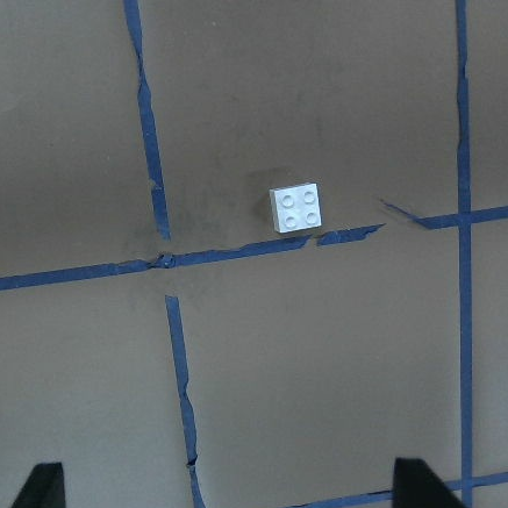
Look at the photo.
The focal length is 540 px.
The distance from the camera to the block is 39.9 centimeters.
Relative to my fingers, the block is on my right.
